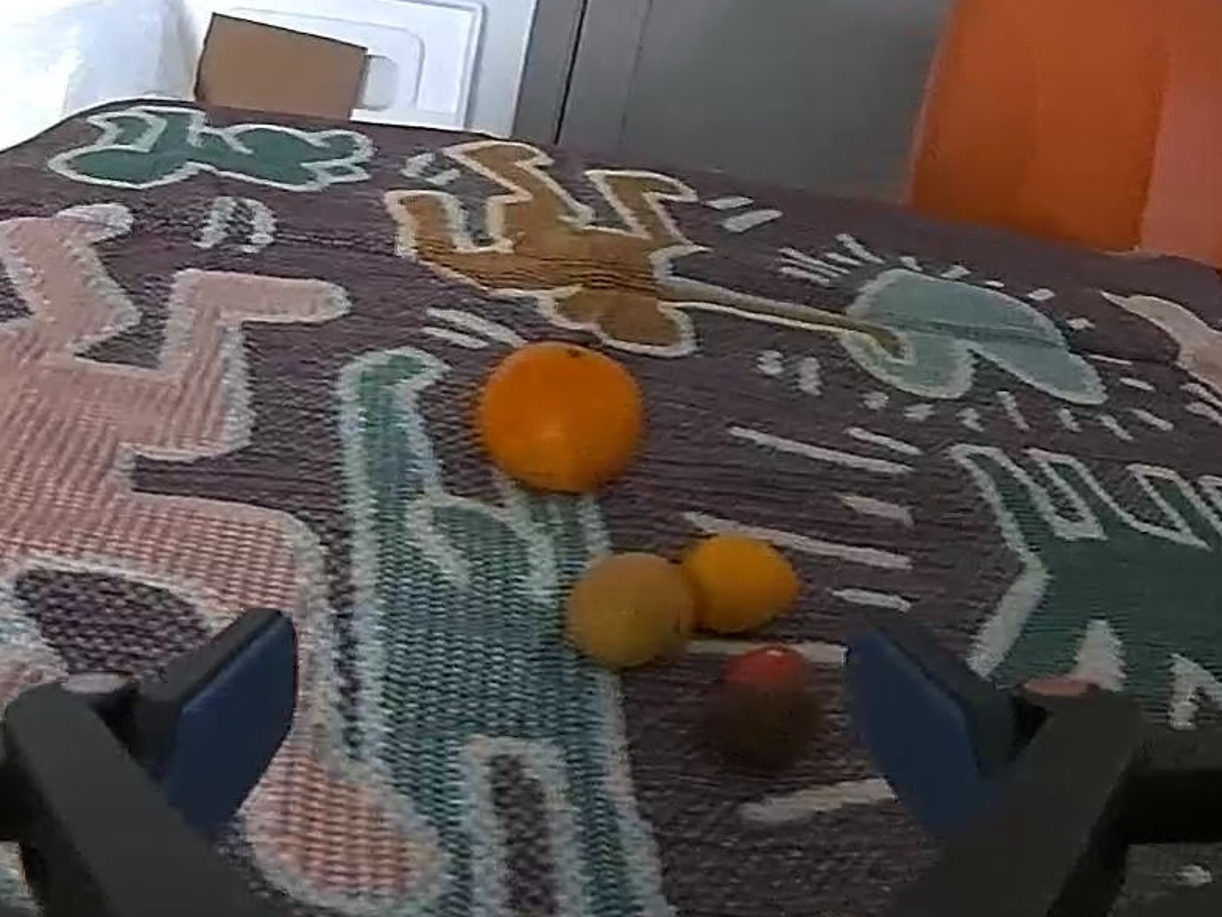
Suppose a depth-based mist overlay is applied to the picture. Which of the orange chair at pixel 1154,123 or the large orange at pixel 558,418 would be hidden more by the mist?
The orange chair
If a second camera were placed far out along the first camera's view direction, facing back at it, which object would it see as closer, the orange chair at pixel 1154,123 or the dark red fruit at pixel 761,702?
The orange chair
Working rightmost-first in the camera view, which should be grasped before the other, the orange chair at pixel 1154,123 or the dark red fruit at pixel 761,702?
The orange chair
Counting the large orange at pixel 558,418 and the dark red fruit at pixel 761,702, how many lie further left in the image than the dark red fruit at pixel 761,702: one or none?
One
